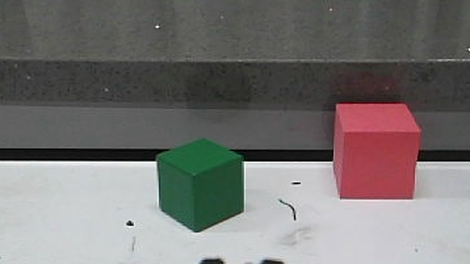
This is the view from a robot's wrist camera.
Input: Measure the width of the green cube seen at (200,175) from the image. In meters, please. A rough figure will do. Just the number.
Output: 0.06
